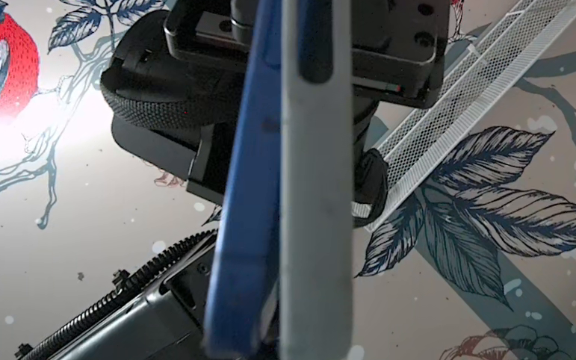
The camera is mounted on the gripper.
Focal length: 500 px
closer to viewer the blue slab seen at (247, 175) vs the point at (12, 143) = the blue slab seen at (247, 175)
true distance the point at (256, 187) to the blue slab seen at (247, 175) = 0.2 centimeters
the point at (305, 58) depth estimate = 8.3 centimeters
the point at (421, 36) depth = 18.0 centimeters
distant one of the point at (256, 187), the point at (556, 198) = the point at (556, 198)
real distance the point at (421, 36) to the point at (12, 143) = 71.8 centimeters
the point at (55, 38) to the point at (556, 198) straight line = 69.9 centimeters
